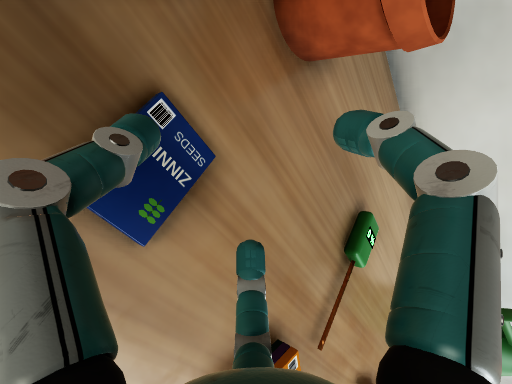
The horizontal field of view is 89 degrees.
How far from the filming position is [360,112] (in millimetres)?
110

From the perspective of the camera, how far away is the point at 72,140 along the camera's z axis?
149mm

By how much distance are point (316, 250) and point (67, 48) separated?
0.308 metres

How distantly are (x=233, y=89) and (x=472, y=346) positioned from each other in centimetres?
22.4

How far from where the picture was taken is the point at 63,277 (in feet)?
0.172

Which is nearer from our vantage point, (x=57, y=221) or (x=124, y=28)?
(x=57, y=221)

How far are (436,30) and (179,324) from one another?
34.3 centimetres

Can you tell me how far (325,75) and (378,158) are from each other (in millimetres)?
267

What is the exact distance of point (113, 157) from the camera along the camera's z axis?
0.283 ft

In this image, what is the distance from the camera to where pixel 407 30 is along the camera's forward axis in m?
0.200

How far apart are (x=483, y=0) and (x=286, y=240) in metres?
0.420

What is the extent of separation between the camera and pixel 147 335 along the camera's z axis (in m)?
0.187

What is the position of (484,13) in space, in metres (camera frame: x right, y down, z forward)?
(0.317, -0.248, 0.363)

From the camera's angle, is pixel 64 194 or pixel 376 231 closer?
pixel 64 194

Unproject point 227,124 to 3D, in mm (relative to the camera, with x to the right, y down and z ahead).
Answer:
(-25, -58, 226)

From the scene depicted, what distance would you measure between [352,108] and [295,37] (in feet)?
0.537

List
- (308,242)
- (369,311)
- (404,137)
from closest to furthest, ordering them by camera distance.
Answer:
(404,137) < (308,242) < (369,311)

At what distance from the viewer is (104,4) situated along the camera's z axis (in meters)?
0.156

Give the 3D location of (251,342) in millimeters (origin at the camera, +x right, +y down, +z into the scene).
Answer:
(-2, 71, 124)

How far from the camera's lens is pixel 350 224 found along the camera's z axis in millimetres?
403

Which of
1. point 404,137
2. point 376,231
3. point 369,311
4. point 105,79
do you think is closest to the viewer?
point 404,137

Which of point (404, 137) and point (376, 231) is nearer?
point (404, 137)

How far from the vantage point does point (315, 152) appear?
0.323 metres
